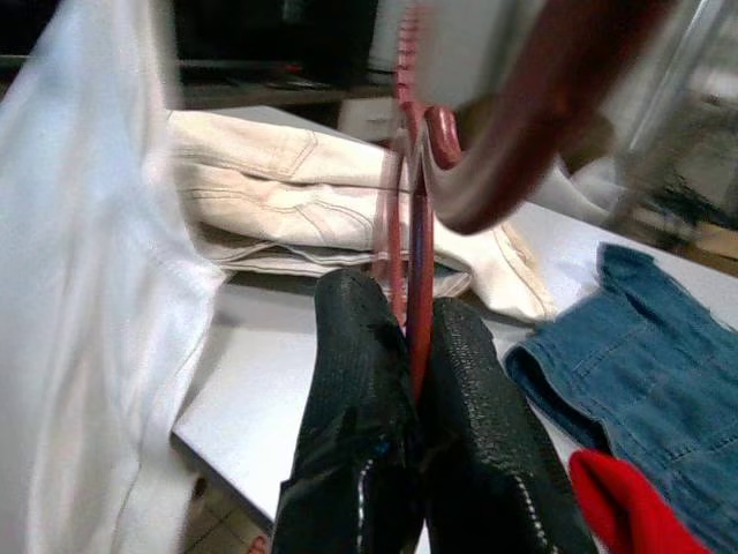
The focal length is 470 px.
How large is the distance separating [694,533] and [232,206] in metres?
0.390

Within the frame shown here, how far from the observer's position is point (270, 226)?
396mm

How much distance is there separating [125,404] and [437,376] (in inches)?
11.10

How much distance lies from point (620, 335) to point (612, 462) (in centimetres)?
18.7

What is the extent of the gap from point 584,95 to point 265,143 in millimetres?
462

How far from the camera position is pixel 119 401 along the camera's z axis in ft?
0.965

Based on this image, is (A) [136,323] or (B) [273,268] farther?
(B) [273,268]

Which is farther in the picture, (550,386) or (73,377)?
(550,386)

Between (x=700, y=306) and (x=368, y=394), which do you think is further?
(x=700, y=306)

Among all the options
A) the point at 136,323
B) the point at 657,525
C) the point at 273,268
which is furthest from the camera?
the point at 273,268

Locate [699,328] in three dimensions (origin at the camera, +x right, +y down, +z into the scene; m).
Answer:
(0.335, 0.053, 0.468)

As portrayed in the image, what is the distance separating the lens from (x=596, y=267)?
0.579 metres

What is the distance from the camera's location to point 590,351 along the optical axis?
1.318 feet

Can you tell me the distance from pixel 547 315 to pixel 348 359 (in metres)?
0.404

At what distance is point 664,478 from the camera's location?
0.298 m

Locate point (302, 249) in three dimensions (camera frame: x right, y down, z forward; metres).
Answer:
(-0.057, -0.022, 0.403)

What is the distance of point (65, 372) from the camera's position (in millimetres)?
291

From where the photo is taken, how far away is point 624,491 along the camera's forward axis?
263 mm

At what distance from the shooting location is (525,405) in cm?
6.7

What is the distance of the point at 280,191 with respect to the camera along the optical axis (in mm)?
438

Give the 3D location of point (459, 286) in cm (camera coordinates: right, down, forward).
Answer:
(8.3, 1.1, 42.7)

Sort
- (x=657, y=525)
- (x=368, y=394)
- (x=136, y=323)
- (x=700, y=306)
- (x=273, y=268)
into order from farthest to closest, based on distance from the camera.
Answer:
(x=700, y=306) → (x=273, y=268) → (x=136, y=323) → (x=657, y=525) → (x=368, y=394)

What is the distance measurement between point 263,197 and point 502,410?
38.6 cm
